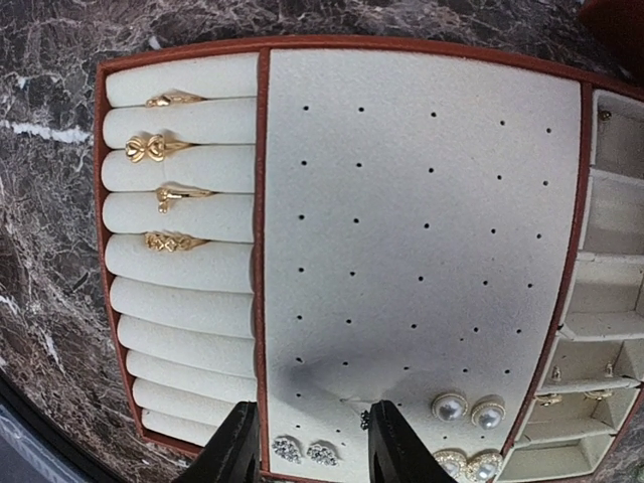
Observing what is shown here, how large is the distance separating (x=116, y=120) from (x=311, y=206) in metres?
0.071

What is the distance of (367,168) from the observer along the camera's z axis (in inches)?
3.36

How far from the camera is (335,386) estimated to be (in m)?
0.101

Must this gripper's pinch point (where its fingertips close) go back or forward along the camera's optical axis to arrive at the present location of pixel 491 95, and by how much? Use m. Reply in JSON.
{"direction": "back", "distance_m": 0.018}

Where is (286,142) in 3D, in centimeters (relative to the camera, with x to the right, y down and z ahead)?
(-0.7, -2.6, 8.7)

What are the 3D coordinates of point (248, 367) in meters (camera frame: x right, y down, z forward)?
(-0.021, 0.041, 0.105)

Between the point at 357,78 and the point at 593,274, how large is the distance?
10.6 cm

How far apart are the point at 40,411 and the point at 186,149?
245 mm

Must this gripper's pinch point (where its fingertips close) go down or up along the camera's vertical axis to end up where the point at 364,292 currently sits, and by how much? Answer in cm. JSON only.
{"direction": "up", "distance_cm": 3.8}

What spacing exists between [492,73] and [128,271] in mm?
126

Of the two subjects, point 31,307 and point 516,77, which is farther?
point 31,307

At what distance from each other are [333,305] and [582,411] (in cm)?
12.9

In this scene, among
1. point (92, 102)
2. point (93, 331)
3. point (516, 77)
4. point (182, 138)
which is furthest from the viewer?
point (93, 331)

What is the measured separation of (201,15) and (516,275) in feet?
0.445

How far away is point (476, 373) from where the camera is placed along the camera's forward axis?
93mm

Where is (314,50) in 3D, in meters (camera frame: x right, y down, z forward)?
(0.000, -0.050, 0.080)

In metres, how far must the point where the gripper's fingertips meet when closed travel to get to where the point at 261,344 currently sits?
0.028

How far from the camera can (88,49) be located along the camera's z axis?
0.372ft

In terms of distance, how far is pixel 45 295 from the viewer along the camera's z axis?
149 millimetres

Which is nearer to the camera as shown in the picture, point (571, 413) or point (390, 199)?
point (390, 199)

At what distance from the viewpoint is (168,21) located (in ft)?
0.347

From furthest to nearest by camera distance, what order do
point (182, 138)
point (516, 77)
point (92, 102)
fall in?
point (92, 102)
point (182, 138)
point (516, 77)

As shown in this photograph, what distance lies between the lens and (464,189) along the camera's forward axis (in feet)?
0.270

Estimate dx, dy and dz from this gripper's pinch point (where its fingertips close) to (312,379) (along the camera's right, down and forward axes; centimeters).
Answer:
(0.0, -0.9, 0.9)

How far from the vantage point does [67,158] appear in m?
0.127

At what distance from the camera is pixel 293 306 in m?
0.097

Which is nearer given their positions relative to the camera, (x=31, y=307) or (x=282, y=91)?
(x=282, y=91)
